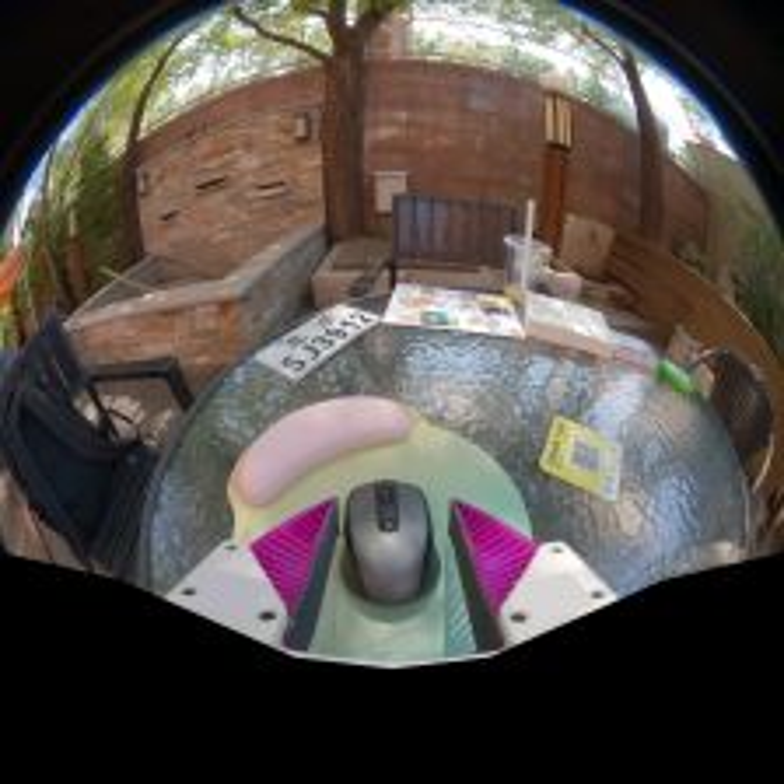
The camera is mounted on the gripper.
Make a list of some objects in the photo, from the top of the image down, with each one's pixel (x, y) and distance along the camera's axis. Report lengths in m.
white box: [386, 183], 2.507 m
brown wooden bench: [439, 232], 1.019 m
clear plastic cup: [519, 271], 0.479 m
sticker sheet: [407, 306], 0.481 m
white box: [551, 320], 0.411 m
white license plate: [295, 355], 0.378 m
yellow QR code card: [572, 453], 0.261 m
green mouse pad: [446, 467], 0.250 m
gray computer mouse: [386, 526], 0.168 m

